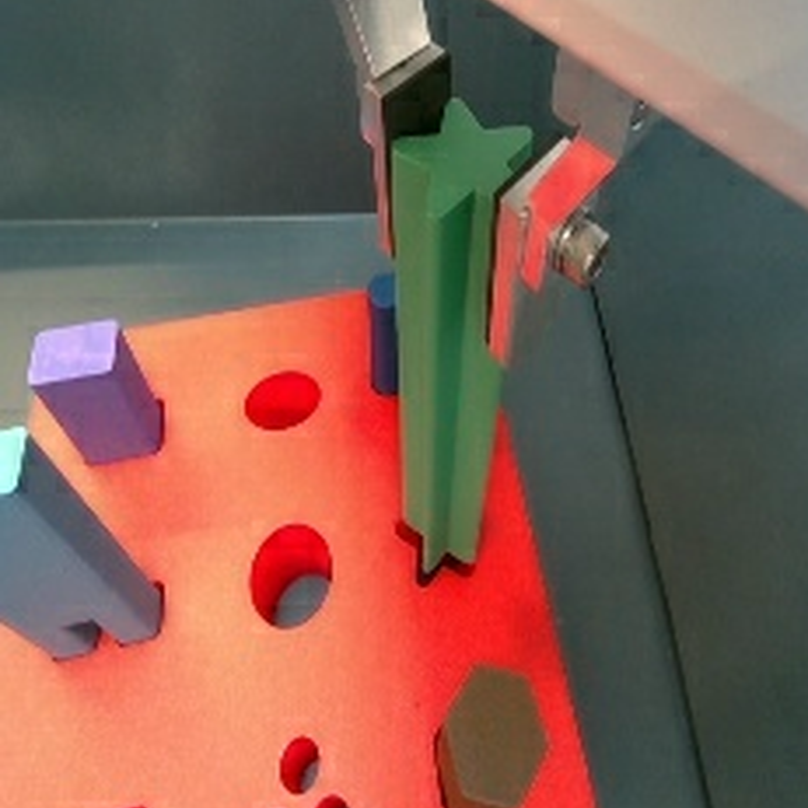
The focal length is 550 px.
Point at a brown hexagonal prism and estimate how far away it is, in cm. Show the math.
Pixel: (494, 739)
Edges: (447, 724), (537, 769)
Span in the image = √((537 - 447)² + (769 - 724)²) = 101 px
Physical span ≈ 2.9 cm
Distance from the camera = focal length × physical span / span in the image = 550 × 2.9 / 101 = 15.8 cm
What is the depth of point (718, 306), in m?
0.306
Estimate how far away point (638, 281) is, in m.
0.352
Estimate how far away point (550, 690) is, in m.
0.221
